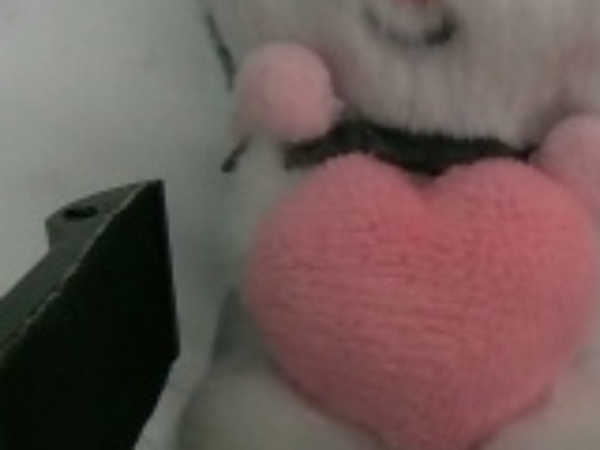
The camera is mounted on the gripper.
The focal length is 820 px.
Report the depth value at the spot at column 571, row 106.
The camera is 7.2 cm from the spot at column 571, row 106.

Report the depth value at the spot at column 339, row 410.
The camera is 6.8 cm from the spot at column 339, row 410.

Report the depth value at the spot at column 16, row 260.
The camera is 12.4 cm from the spot at column 16, row 260.

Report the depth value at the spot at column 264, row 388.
The camera is 7.1 cm from the spot at column 264, row 388.

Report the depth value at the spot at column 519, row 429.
The camera is 6.5 cm from the spot at column 519, row 429.

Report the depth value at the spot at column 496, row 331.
The camera is 6.4 cm from the spot at column 496, row 331.

